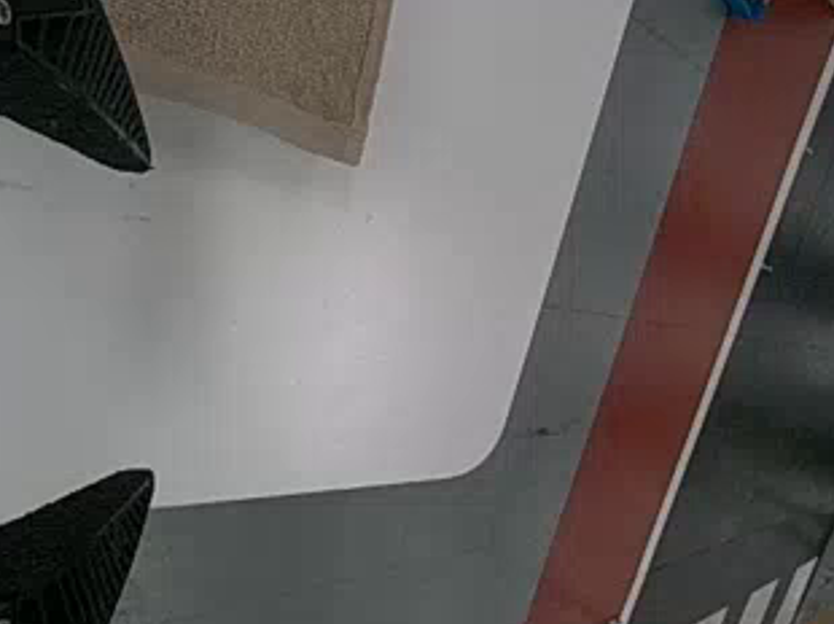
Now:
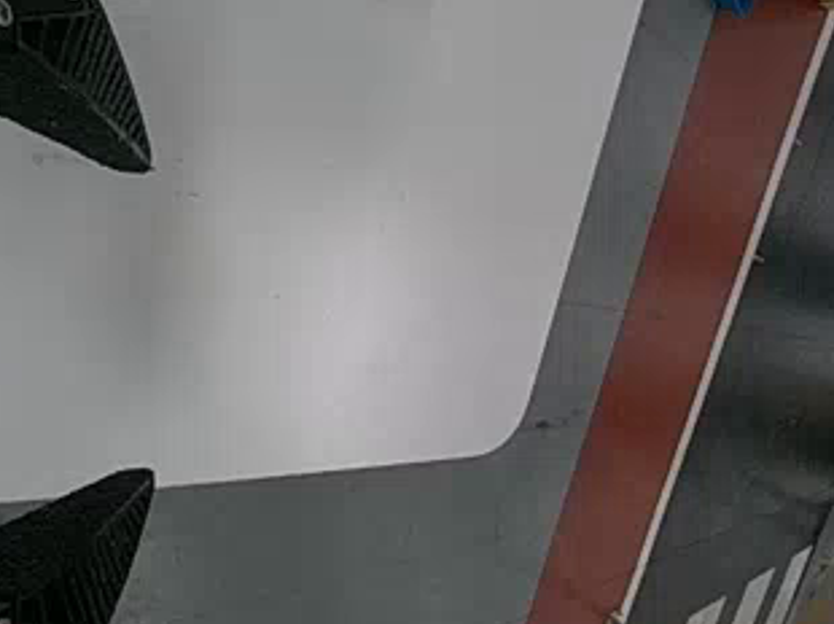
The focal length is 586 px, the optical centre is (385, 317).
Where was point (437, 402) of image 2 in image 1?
[403, 424]
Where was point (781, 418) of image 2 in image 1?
[787, 428]
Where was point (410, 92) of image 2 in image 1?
[372, 108]
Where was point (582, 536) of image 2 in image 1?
[581, 544]
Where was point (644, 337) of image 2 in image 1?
[647, 345]
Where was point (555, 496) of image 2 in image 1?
[554, 503]
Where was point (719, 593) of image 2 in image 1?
[721, 603]
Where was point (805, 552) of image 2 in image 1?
[810, 564]
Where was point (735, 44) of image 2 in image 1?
[746, 50]
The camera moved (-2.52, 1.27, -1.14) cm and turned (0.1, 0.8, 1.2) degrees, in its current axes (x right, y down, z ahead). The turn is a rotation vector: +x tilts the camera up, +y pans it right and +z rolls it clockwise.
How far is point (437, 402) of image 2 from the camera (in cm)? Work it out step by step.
In image 1: (403, 424)
Lens distortion: small
Without the rotation = (403, 424) rotated by (-0.1, -0.8, -1.2) degrees = (397, 425)
Disparity in x = 397 − 437 = -40 px
Pixels from centre = 397 − 385 = 12 px
Depth = (focal length × move right − pixels from centre × move ahead) / disparity = (586 × (-2.52) − 12 × (-1.14)) / (-40) = (-1476.72 − (-13.68)) / (-40) = -1463.04 / (-40) = 36.6 cm
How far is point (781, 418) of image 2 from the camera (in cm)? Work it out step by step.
In image 1: (787, 428)
Lens distortion: small
Without the rotation = (787, 428) rotated by (-0.1, -0.8, -1.2) degrees = (777, 420)
Disparity in x = 777 − 781 = -4 px, too small to triangulate
Depth ≈ 355.7 cm
